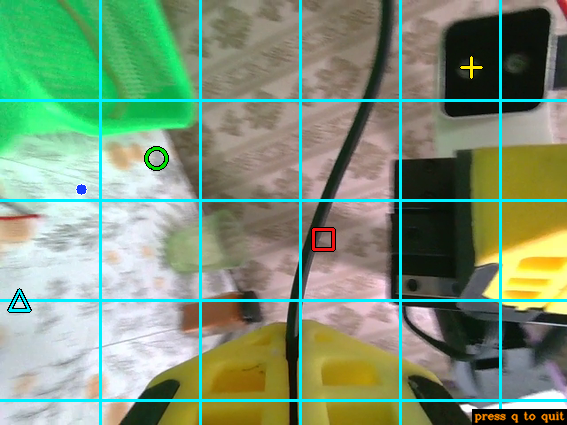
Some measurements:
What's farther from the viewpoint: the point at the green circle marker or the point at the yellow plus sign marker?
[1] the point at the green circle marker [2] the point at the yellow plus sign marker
[1] the point at the green circle marker
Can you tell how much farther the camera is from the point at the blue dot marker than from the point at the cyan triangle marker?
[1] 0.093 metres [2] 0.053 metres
[1] 0.093 metres
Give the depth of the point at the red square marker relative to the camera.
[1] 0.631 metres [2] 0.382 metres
[1] 0.631 metres
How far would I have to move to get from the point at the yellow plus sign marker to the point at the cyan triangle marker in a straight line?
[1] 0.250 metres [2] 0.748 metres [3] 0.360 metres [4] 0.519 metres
[3] 0.360 metres
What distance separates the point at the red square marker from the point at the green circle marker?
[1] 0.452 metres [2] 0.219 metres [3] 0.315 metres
[3] 0.315 metres
